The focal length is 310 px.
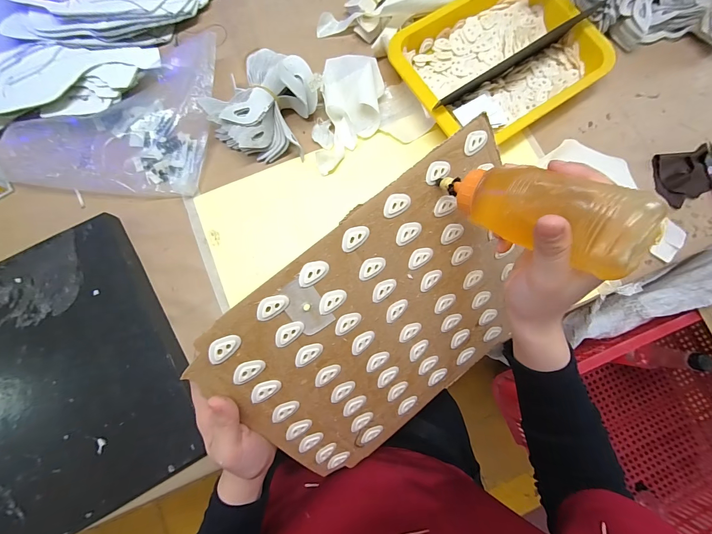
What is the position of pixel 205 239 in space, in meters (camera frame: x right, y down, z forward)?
(-0.191, -0.035, 0.394)

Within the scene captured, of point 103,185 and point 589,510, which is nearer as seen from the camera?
point 589,510

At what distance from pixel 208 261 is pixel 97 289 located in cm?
12.0

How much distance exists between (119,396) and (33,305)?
0.15m

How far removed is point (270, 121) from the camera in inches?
15.50

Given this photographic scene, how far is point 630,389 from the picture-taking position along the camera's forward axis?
0.71 meters

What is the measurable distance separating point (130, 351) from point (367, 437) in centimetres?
27.6

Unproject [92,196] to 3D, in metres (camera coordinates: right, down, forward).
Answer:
(-0.341, -0.091, 0.402)

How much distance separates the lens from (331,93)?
1.400 feet

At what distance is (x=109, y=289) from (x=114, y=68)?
28.8 cm

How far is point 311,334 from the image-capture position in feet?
0.86

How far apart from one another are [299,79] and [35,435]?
19.11 inches

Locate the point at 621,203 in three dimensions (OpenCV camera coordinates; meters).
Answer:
(0.140, -0.034, 0.164)

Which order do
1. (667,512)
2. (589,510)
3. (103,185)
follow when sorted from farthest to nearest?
(667,512) > (103,185) > (589,510)

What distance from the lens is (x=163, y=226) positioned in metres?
0.40

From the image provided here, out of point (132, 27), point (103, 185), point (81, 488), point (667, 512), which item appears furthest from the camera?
point (667, 512)

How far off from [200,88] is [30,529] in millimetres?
499

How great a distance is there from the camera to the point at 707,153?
0.40 metres

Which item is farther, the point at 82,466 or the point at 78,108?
the point at 78,108

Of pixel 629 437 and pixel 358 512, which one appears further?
pixel 629 437

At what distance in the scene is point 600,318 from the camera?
0.59 m

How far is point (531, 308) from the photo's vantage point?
9.11 inches

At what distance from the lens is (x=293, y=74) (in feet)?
1.23
